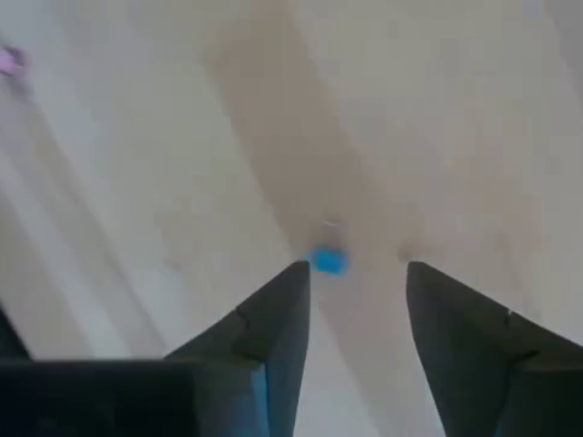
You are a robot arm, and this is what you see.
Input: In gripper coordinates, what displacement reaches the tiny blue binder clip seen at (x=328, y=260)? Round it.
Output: Using the gripper's own axes, the move from the fingertips to the tiny blue binder clip seen at (x=328, y=260) is 0.01 meters to the left, 0.03 meters down and 0.07 meters forward.
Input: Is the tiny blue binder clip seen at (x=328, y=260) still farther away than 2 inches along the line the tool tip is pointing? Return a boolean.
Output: true
